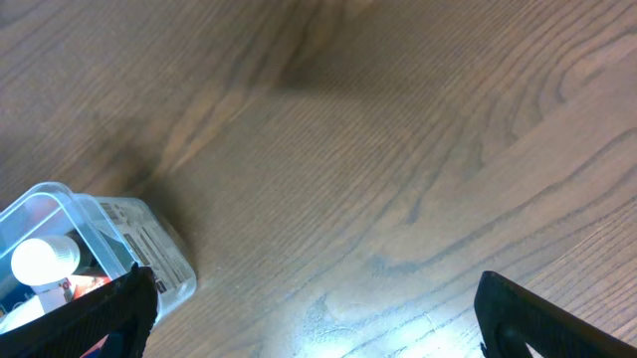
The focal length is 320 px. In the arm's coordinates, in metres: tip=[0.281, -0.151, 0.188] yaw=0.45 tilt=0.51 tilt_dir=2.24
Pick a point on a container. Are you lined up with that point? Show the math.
Container: pixel (122, 233)
Where the gripper would land: (342, 232)
Offset right in the picture ~ -0.163 m
Offset up in the picture ~ 0.002 m
Picture right, in the arm's axes = (cos(yaw), sin(yaw)) = (cos(0.45), sin(0.45)) = (0.900, 0.435)
Picture up, in the arm's axes = (-sin(yaw), cos(yaw)) = (-0.435, 0.900)
Move = offset right * picture right + offset up * picture up = -0.163 * (0.900, 0.435) + 0.002 * (-0.435, 0.900) = (-0.148, -0.069) m
Goal = tip + move = (0.281, -0.151) + (-0.148, -0.069) = (0.133, -0.220) m
Distance to move = sqrt((-0.148)**2 + (-0.069)**2) = 0.163 m
Lined up (within 0.02 m)? 0.163 >= 0.02, so no
